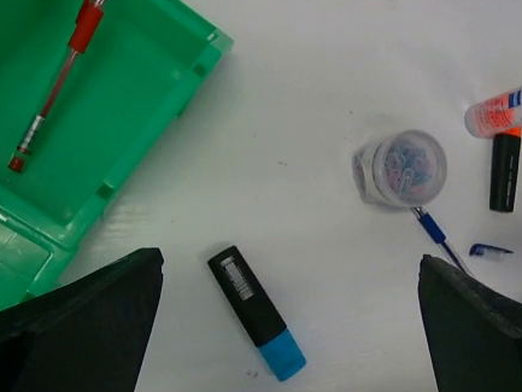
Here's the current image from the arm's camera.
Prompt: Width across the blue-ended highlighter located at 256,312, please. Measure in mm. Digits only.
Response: 26

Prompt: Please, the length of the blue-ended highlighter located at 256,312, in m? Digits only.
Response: 0.104

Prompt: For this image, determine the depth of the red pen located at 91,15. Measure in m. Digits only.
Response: 0.284

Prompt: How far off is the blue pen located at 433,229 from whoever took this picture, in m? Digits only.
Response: 0.413

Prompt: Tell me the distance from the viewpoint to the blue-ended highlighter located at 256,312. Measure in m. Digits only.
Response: 0.339

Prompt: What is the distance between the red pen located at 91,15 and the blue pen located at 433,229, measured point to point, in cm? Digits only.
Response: 30.5

